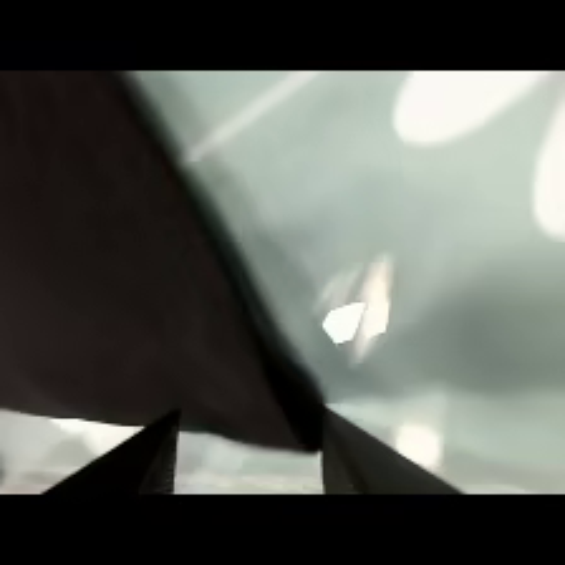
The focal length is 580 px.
Compare the depth of point [563, 361] and point [150, 414]. Which is farther?
1. point [563, 361]
2. point [150, 414]
2
From the camera, how far is point [127, 432]?
1. 159 millimeters
2. 319 millimeters
2
Can you tell how far point [349, 472] is from the camera?
1. 727 millimeters
2. 1549 millimeters
3. 160 millimeters
4. 341 millimeters
3
distance from camera to point [417, 472]?
1. 143 millimeters
2. 80 millimeters
3. 456 millimeters
4. 255 millimeters
1
I'm wondering how far point [349, 472] is from point [127, 432].
1. 393 millimeters
2. 186 millimeters
2
